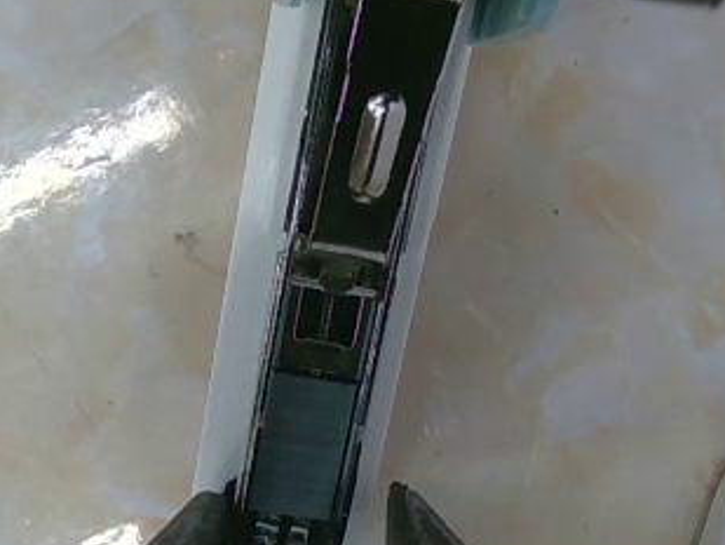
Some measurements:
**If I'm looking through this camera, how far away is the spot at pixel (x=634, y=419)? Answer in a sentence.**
The camera is separated from the spot at pixel (x=634, y=419) by 16.1 cm.

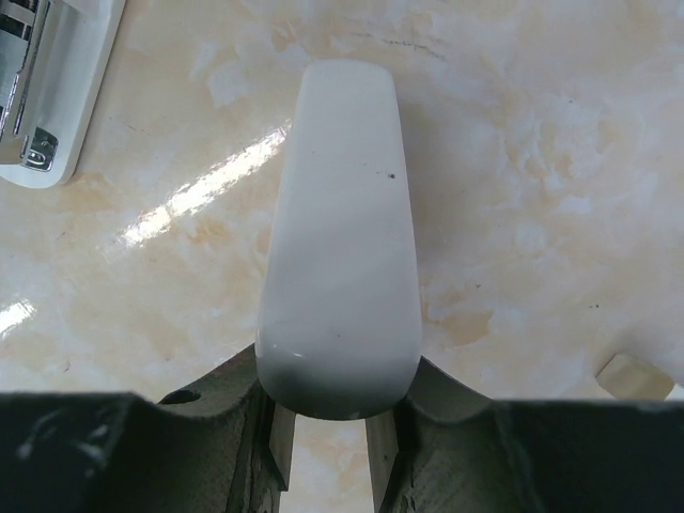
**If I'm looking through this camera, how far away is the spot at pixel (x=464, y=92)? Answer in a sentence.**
The camera is separated from the spot at pixel (x=464, y=92) by 15.5 cm.

